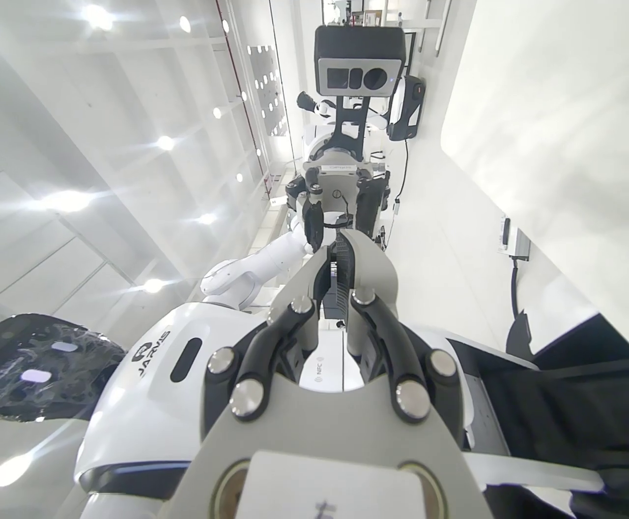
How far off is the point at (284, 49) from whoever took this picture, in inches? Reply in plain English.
From where the picture was taken, the point at (284, 49) is about 229.7 in away.
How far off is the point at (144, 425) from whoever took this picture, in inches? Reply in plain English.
From where the picture was taken, the point at (144, 425) is about 12.2 in away.
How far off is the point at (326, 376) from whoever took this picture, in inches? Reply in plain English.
From where the picture was taken, the point at (326, 376) is about 14.2 in away.
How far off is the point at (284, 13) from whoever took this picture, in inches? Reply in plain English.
From where the picture was taken, the point at (284, 13) is about 211.6 in away.
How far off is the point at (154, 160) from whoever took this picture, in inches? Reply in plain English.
From where the picture was taken, the point at (154, 160) is about 166.5 in away.
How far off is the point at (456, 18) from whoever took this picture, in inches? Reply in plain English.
From where the picture was taken, the point at (456, 18) is about 74.4 in away.
